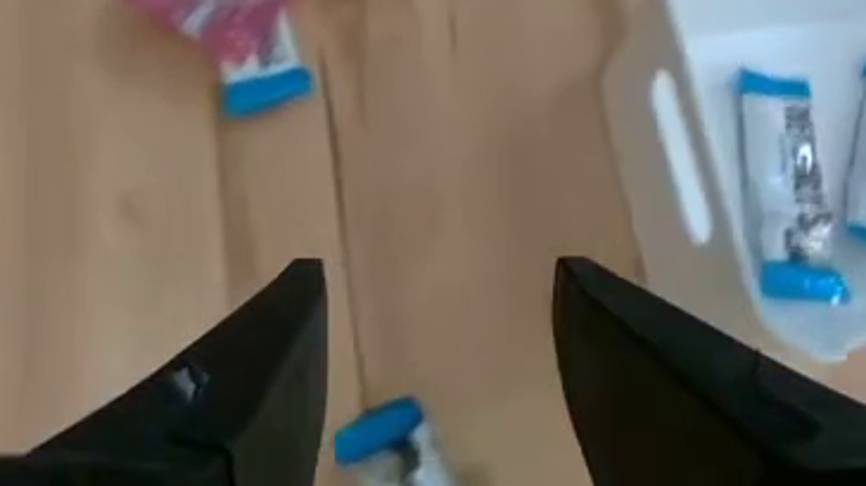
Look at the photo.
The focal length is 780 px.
How far is the blue-and-white bar @ (409, 480) laterally from where the fingertips are? I need it in mm. Tell me briefly. About 4 millimeters left.
Determine the axial distance between the fingertips and the blue-and-white bar @ (409, 480). I need it in mm. Tell me briefly. That'd be 109 millimeters.
Need the vertical delta between the gripper's pointing axis and the blue-and-white bar @ (409, 480) in tool coordinates. I need it in mm. Tell me briefly. Target offset 132 millimeters down.
